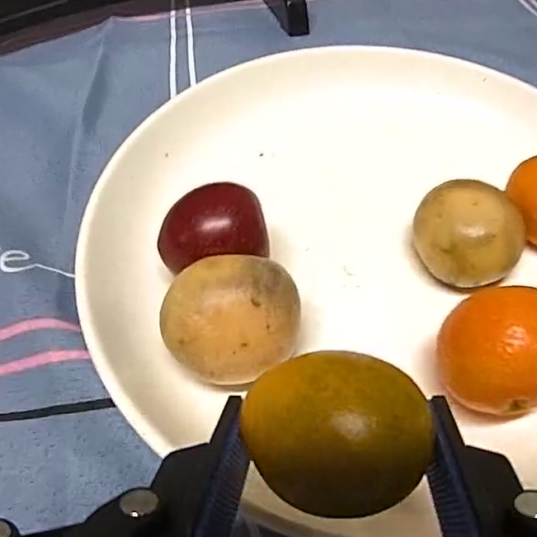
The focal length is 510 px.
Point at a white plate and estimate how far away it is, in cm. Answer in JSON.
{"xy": [341, 136], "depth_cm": 25.5}
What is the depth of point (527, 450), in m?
0.160
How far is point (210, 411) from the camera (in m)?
0.159
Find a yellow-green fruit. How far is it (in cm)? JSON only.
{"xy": [336, 426], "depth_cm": 9.3}
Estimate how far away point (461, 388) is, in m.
0.151
